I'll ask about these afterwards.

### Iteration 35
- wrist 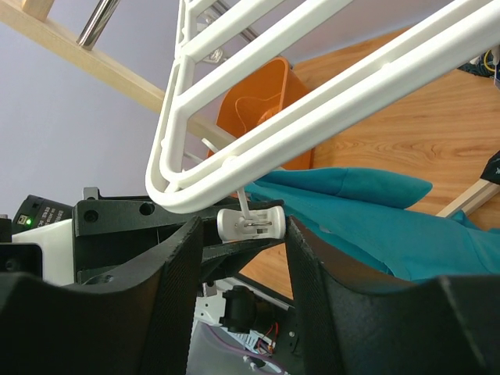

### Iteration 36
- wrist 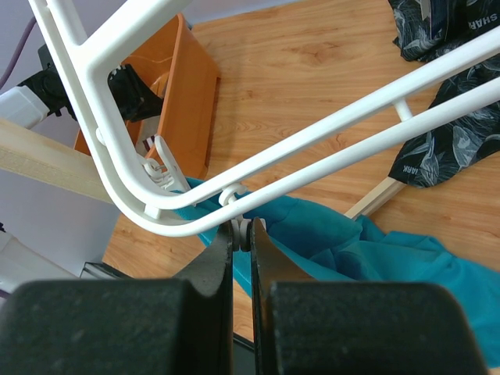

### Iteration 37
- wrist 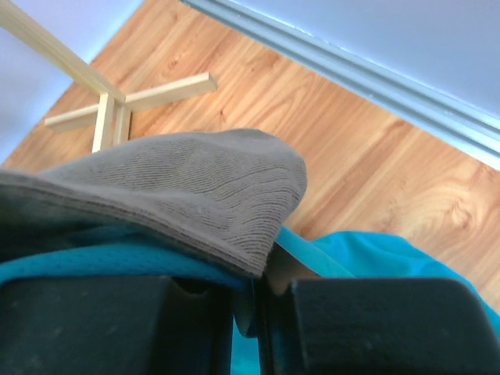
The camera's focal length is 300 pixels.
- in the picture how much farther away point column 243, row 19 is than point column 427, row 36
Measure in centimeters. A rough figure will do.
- 14 cm
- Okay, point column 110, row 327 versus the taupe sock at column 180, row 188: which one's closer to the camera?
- point column 110, row 327
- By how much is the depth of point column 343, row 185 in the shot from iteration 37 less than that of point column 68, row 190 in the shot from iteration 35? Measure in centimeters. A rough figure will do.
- 40 cm
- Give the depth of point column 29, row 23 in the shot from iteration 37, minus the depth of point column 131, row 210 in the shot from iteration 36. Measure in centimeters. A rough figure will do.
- 15 cm
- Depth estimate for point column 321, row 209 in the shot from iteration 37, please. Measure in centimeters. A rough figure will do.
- 29 cm
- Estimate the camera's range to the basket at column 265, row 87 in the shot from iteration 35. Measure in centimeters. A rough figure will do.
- 90 cm
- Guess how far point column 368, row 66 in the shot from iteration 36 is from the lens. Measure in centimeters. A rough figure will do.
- 53 cm
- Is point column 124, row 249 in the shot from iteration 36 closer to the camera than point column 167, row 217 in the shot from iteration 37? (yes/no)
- no
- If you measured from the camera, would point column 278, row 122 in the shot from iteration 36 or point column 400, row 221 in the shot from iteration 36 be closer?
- point column 400, row 221 in the shot from iteration 36
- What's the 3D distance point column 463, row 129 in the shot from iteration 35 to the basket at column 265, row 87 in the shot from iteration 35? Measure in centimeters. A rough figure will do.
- 53 cm
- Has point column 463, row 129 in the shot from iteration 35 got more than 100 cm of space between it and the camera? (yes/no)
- no
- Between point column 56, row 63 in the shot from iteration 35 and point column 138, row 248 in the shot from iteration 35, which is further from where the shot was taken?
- point column 56, row 63 in the shot from iteration 35
